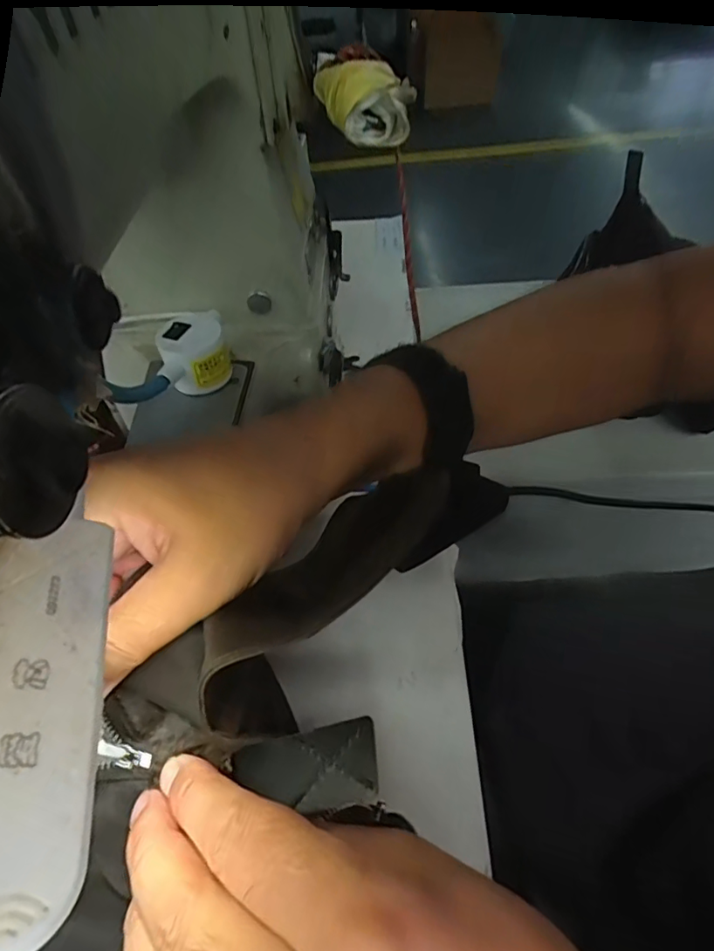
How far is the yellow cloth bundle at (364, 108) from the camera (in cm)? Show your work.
Opposite edges: (313, 91), (416, 91)
True size ~ 5.1 cm
Size in the image = 416 - 313 = 103 px
Focal length ~ 540 px
Distance from the camera = focal length * true size / size in the image = 540 * 5.1 / 103 = 26.7 cm
